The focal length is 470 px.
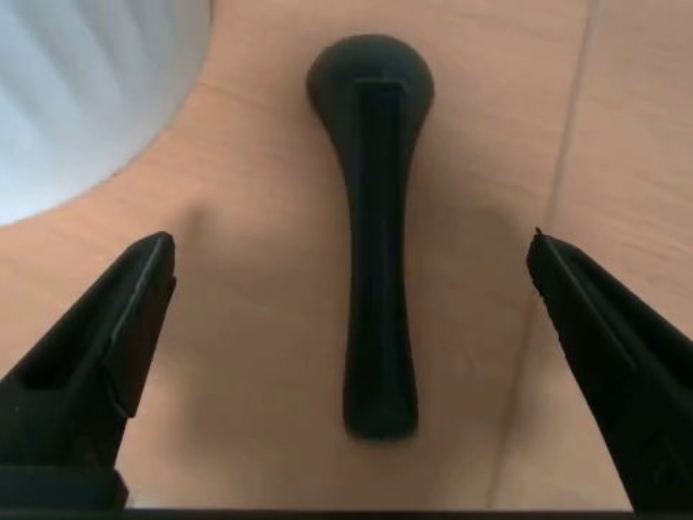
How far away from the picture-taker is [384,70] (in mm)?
167

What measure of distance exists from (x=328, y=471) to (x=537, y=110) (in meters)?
0.152

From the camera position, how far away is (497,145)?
0.179m

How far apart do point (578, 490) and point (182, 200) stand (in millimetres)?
153

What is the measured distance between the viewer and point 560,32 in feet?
0.654

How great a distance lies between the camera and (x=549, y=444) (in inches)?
5.48

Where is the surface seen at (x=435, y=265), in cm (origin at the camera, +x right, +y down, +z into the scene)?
(2.9, 0.2, 15.8)

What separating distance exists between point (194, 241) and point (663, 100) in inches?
7.41

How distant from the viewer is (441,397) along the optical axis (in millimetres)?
143

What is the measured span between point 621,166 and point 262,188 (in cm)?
13.3

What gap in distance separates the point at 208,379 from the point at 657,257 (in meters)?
0.154

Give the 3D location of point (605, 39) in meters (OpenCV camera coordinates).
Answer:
(0.107, -0.092, 0.199)

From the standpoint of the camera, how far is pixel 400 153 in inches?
6.23

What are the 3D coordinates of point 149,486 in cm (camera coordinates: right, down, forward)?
(-5.6, 6.4, 12.9)

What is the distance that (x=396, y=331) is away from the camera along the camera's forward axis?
0.471 ft

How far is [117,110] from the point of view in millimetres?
152

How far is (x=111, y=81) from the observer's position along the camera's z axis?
0.145 metres

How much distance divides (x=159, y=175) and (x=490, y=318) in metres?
0.124
